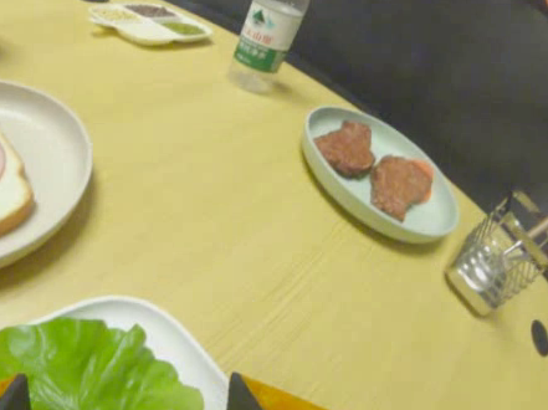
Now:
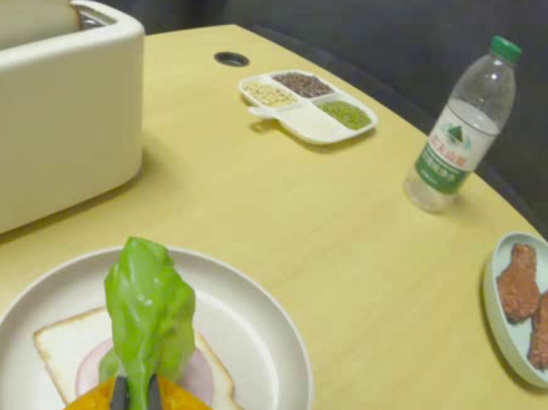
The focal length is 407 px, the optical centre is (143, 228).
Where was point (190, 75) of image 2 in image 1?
[54, 7]
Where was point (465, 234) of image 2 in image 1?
[290, 111]
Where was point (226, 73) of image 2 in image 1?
[85, 6]
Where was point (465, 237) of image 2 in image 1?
[290, 113]
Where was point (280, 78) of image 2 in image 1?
[130, 7]
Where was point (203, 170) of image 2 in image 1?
[39, 59]
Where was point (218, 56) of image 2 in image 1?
out of view
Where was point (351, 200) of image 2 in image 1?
[168, 79]
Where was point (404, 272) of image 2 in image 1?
[213, 126]
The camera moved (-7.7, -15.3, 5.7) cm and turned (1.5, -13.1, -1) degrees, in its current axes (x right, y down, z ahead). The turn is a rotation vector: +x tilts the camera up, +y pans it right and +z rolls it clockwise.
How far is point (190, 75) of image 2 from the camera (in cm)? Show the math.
In image 1: (54, 7)
Lens distortion: too large to triangulate
Estimated depth ~ 53.1 cm
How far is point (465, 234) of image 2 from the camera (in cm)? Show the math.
In image 1: (290, 111)
Lens distortion: too large to triangulate
Estimated depth ~ 34.5 cm
